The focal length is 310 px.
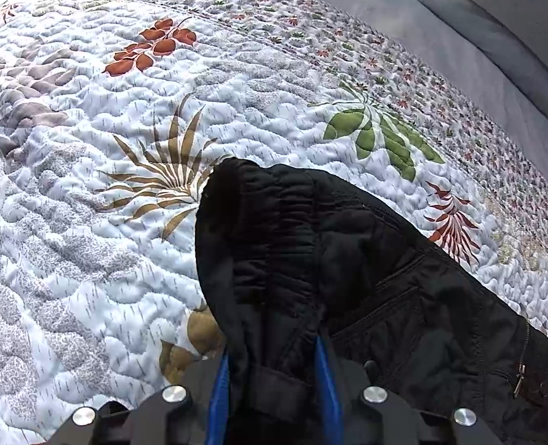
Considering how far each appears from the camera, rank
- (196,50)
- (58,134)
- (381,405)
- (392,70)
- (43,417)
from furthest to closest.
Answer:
(392,70), (196,50), (58,134), (43,417), (381,405)

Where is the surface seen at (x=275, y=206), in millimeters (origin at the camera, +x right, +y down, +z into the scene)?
(1, -8, 148)

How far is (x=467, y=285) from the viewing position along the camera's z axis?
18.7cm

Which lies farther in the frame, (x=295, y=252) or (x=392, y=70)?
(x=392, y=70)

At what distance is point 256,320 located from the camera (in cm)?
12.7

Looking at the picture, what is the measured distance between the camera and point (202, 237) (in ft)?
0.469

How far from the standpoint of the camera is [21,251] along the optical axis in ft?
0.463

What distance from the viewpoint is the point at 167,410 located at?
63 millimetres

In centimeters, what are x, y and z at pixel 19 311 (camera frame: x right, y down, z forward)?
(-15.1, 4.6, 12.7)

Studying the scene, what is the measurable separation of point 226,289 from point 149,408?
0.072 meters

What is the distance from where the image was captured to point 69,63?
0.199 m

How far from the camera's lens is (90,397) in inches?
4.83

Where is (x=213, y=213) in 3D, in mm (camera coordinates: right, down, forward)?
(-30, -5, 148)

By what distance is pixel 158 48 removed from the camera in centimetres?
23.3

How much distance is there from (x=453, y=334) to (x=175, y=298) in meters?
0.182

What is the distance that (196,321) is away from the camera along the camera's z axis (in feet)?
0.523

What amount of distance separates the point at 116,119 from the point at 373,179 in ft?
0.672

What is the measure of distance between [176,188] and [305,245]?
96 millimetres

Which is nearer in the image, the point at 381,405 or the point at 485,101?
the point at 381,405

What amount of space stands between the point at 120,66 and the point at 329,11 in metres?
0.283

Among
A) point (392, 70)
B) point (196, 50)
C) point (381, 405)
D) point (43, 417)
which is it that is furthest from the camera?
point (392, 70)

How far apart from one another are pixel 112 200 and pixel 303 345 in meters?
0.141
